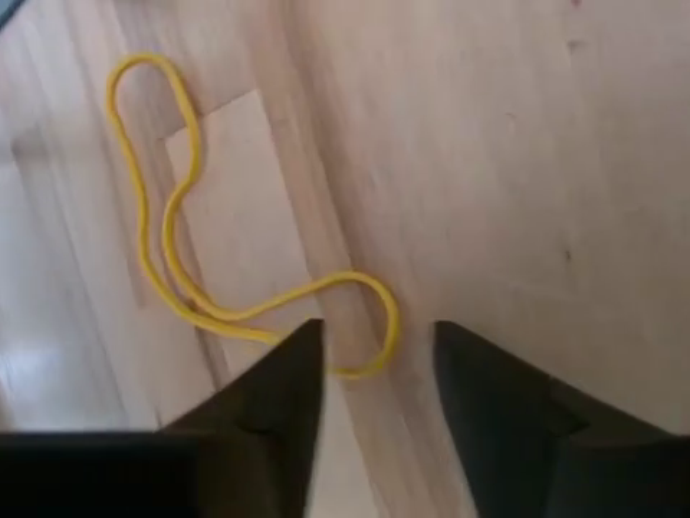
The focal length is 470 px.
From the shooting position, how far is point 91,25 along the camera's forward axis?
0.477ft

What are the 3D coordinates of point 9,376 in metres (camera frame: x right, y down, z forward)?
(-0.177, 0.062, 0.240)

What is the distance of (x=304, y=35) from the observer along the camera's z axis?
107 millimetres

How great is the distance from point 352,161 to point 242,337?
6.4cm

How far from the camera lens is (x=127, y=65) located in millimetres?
139

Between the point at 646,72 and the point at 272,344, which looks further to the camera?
the point at 272,344

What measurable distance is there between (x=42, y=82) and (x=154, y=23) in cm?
6.6

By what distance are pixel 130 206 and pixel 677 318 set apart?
15.2 centimetres

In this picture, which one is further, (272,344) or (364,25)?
(272,344)

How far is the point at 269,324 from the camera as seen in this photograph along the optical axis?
132 millimetres

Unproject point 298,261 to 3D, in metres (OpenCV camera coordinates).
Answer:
(-0.012, 0.001, 0.121)

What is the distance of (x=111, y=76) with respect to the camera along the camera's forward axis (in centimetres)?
14.3

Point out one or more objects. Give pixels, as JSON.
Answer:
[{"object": "yellow rubber band", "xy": [187, 281]}]

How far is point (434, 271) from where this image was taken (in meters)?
0.102

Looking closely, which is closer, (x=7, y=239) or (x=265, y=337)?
(x=265, y=337)

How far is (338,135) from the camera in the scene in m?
0.107

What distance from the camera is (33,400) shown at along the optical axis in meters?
0.230

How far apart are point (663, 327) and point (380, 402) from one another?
0.210ft
